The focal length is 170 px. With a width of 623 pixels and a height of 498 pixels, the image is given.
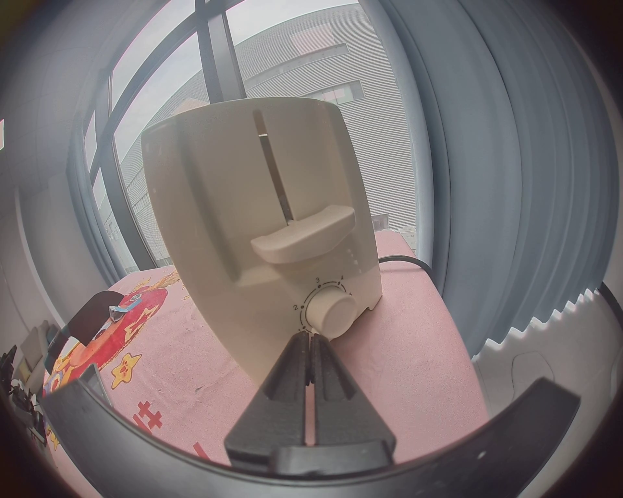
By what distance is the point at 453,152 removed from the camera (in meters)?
0.27

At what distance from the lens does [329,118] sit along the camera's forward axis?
0.272 ft

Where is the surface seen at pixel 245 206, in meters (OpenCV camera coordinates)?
(-0.028, -0.018, 0.068)

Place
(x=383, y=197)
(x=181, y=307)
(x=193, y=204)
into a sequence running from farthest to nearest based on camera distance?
(x=383, y=197) > (x=181, y=307) > (x=193, y=204)

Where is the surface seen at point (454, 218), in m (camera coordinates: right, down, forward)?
(0.359, -0.076, 0.340)

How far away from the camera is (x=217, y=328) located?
7.2 centimetres

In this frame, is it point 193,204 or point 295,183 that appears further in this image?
point 295,183

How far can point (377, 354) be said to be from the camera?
98 mm

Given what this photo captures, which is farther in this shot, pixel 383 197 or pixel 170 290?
pixel 383 197

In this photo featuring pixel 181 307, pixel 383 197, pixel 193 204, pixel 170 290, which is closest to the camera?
pixel 193 204

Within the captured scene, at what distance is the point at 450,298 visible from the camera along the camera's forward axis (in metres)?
0.41

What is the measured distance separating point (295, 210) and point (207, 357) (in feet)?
0.49

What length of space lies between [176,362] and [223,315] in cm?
13.1

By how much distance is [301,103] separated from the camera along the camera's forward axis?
0.241 feet

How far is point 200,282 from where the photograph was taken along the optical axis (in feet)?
0.21

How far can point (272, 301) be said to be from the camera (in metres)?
0.08

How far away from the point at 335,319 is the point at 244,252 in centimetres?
6.0

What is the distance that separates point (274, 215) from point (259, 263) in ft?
0.08

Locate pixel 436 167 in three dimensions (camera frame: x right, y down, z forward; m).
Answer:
(0.290, -0.187, 0.310)

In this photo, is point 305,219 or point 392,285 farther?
point 392,285

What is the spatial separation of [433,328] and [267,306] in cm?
11.6

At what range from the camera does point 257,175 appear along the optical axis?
69mm

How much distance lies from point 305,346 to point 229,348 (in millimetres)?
41
